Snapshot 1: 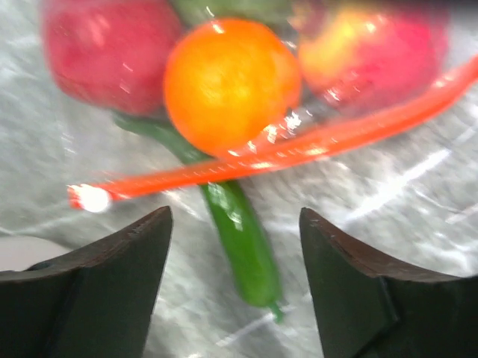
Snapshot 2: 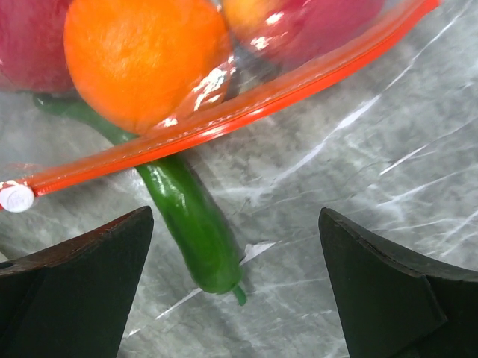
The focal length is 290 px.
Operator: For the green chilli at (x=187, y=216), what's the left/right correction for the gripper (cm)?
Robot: 2.7 cm to the left
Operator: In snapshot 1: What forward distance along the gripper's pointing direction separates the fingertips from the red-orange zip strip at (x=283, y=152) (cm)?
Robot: About 2.8 cm
